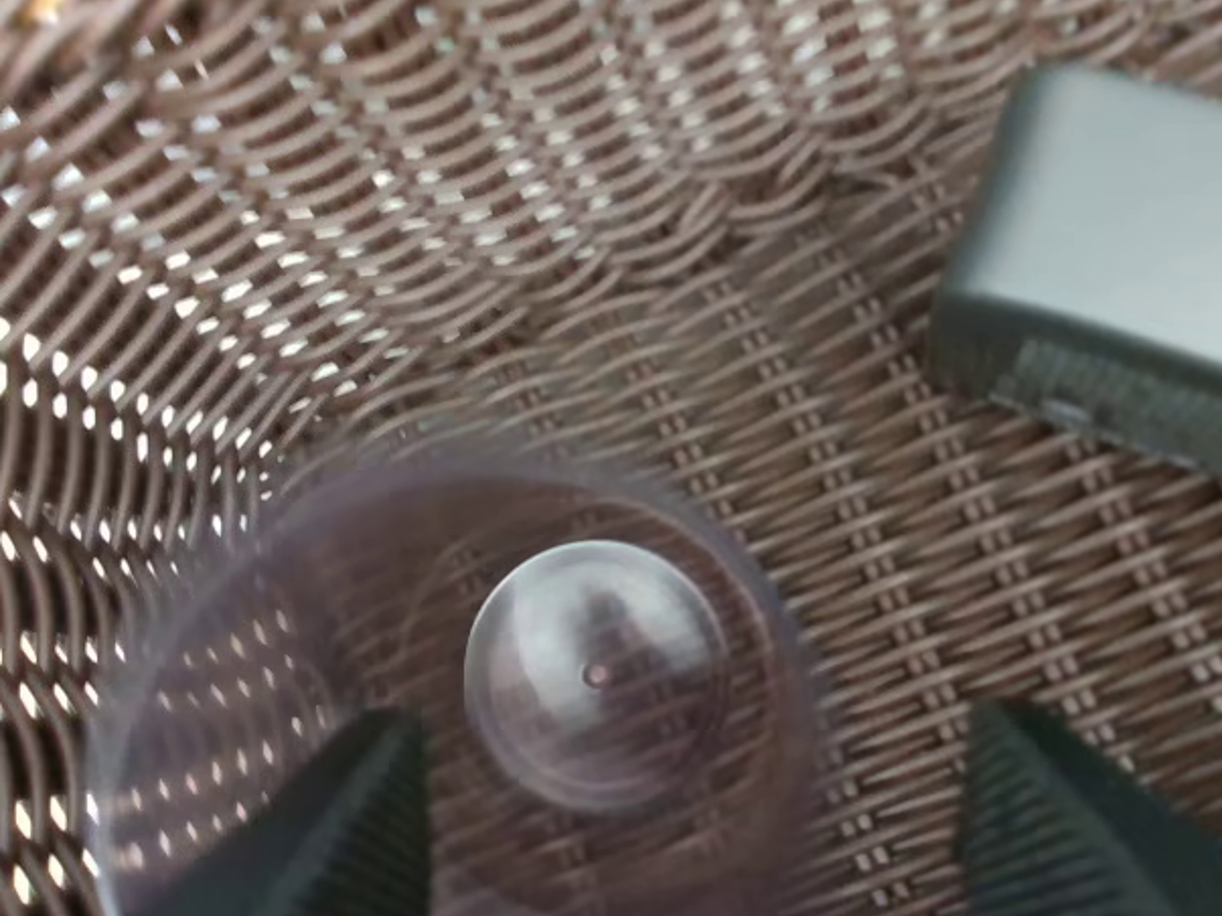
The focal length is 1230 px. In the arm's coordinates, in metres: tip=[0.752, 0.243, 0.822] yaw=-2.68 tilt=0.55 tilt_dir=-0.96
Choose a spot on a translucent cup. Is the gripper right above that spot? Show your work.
Translucent cup: pixel (588, 661)
Going straight down, the gripper lands at: (724, 696)
Error right in the picture ≈ -0.024 m
Error up in the picture ≈ 0.006 m
Picture right, in the arm's axes = (cos(yaw), sin(yaw)) = (cos(-2.68), sin(-2.68)) = (-0.895, -0.445)
Picture up, in the arm's axes = (-sin(yaw), cos(yaw)) = (0.445, -0.895)
Move = error right × picture right + error up × picture up = -0.024 × (-0.895, -0.445) + 0.006 × (0.445, -0.895) = (0.024, 0.005) m
Goal = tip + move = (0.752, 0.243) + (0.024, 0.005) = (0.776, 0.248) m
Length of the move = √(0.024² + 0.005²) = 0.025 m
Lined up (within 0.02 m)? 0.025 ≥ 0.02, so no
